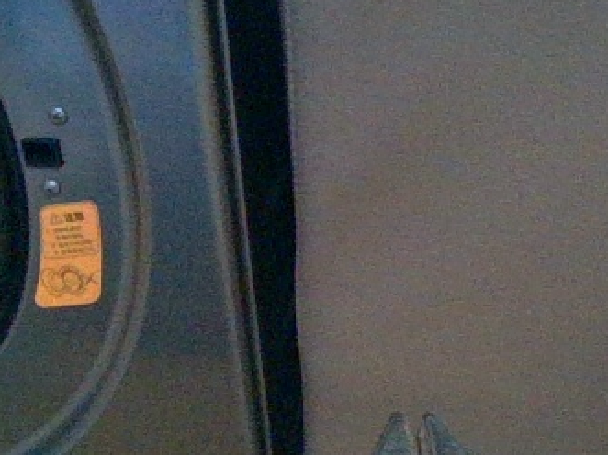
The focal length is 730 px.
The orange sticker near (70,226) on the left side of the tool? yes
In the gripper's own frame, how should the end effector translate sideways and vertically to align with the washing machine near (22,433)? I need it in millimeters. Move the gripper 188 millimeters to the left and 222 millimeters down.
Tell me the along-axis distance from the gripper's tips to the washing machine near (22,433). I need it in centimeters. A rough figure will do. 24 centimeters along the approach axis.
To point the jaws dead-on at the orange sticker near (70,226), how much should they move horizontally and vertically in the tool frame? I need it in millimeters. To line the gripper up with the orange sticker near (70,226) in its own frame, it should move 133 millimeters to the left and 85 millimeters down.
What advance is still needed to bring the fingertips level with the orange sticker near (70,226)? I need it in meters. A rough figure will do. About 0.23 meters, forward only.
